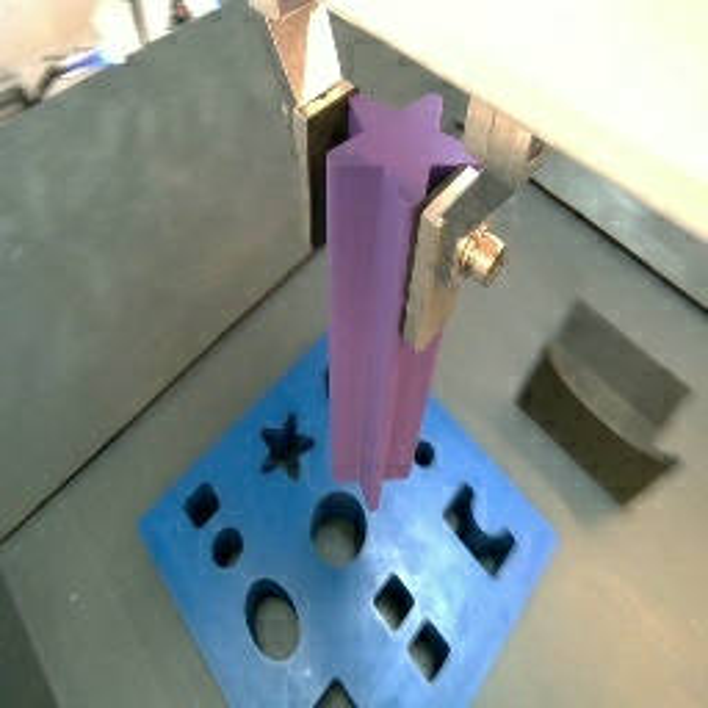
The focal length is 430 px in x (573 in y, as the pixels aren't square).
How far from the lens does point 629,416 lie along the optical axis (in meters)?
0.362

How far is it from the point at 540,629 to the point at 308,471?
0.687 ft

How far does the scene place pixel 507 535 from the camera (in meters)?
0.329

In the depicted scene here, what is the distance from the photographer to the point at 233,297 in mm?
454

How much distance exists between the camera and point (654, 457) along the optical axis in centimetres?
34.1

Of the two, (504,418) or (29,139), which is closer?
(29,139)

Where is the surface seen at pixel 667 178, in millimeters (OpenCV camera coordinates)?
(46, -19, 62)

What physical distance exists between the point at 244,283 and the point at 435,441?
0.235m

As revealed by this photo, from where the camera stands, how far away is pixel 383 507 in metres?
0.332

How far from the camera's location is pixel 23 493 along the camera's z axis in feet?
1.190

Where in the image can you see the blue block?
(355, 540)

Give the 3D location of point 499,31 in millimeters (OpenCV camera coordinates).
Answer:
(25, -41, 71)

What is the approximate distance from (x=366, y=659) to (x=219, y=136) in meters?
0.372

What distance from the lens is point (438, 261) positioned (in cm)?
11.8

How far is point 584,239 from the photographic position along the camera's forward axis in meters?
0.535

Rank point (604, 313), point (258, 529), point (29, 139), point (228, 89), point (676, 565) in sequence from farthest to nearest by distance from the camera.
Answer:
point (604, 313) → point (228, 89) → point (676, 565) → point (29, 139) → point (258, 529)

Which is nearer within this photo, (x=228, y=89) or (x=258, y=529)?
(x=258, y=529)

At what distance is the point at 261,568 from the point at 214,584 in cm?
3.4
